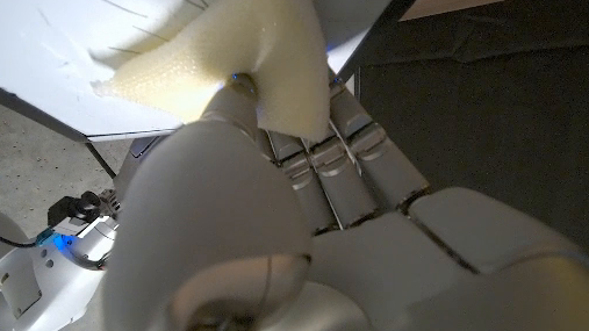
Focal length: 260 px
**Is pixel <553, 34> or pixel <292, 151> the nearer one?**
Pixel <292, 151>

**Is pixel <27, 307> or pixel <468, 22> the nearer one?**
Pixel <27, 307>

**Is pixel <498, 70> or pixel <272, 137> the nearer one?**
Pixel <272, 137>

